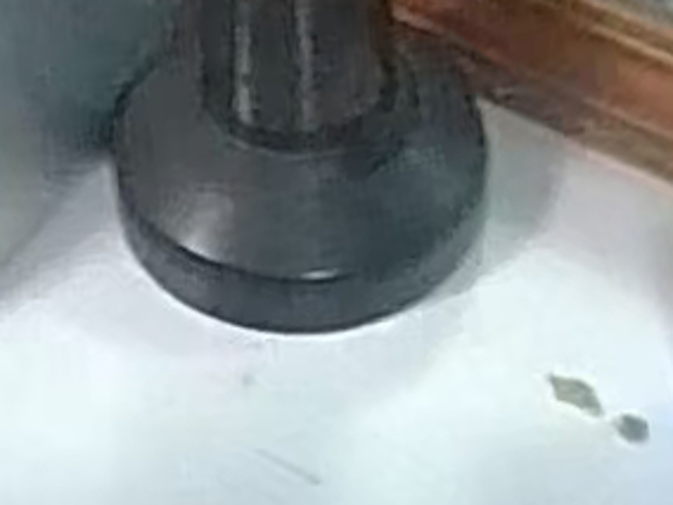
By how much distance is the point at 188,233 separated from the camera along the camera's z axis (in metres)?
0.619

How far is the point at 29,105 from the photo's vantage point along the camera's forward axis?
65.0cm

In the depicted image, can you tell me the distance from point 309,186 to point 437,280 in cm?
6.8

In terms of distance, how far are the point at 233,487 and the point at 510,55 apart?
0.730 feet

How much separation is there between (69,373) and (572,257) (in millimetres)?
207

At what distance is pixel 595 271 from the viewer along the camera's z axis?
25.25 inches

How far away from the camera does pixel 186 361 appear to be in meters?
0.618

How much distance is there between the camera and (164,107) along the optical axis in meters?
0.652

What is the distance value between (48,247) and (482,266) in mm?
177

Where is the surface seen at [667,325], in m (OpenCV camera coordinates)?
(0.126, 0.028, 0.623)

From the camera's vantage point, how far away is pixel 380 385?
0.611 meters

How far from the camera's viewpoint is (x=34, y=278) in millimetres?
636

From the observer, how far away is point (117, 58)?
2.189ft

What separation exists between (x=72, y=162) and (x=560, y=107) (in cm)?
20.6

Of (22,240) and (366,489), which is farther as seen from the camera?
(22,240)

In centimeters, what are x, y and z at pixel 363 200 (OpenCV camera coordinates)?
(1.0, -2.0, 61.1)

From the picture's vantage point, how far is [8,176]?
2.105 feet

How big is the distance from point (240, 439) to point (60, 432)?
70 millimetres

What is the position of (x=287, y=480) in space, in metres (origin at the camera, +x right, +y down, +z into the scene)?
(-0.018, 0.084, 0.585)
